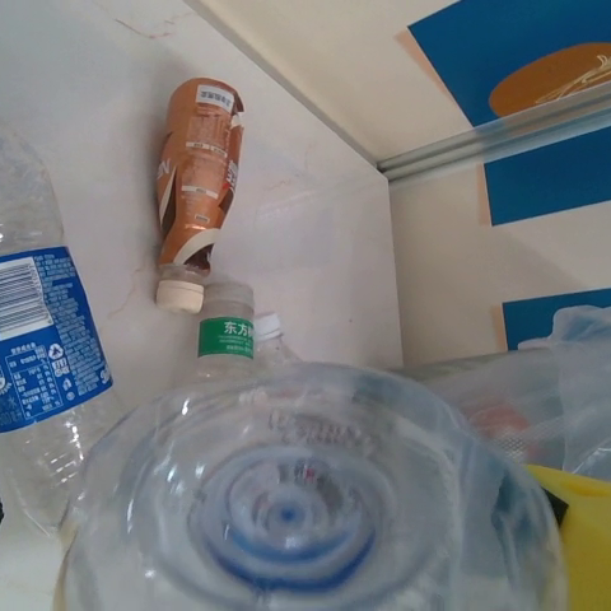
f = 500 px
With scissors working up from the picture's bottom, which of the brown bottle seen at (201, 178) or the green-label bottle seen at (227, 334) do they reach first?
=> The green-label bottle
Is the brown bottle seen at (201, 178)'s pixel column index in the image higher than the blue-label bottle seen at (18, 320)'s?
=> Yes
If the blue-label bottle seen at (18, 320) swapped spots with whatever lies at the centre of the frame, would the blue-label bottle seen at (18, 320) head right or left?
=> Right
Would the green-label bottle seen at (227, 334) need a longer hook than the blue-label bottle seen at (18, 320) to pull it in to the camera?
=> Yes
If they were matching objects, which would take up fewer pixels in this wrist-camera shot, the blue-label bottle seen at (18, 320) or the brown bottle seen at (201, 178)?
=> The brown bottle
